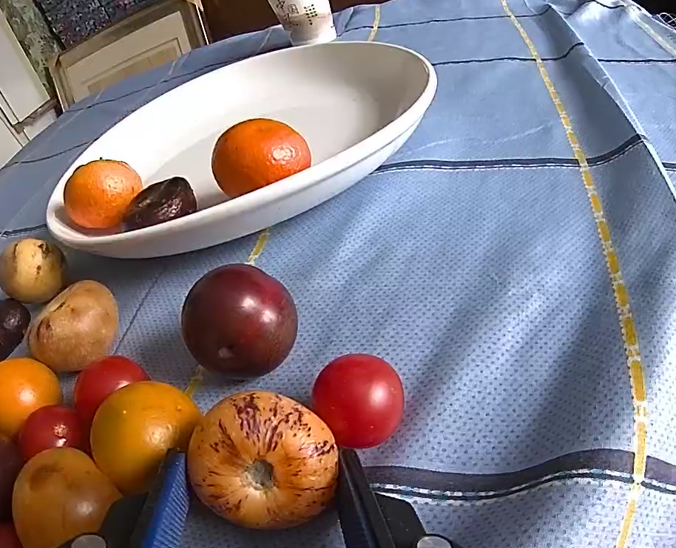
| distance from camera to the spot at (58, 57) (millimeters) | 1296 |
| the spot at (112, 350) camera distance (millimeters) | 188 |
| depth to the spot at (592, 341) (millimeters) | 134 |
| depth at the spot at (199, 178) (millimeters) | 282 |
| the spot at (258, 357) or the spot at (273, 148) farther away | spot at (273, 148) |
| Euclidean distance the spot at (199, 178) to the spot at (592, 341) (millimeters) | 242 |
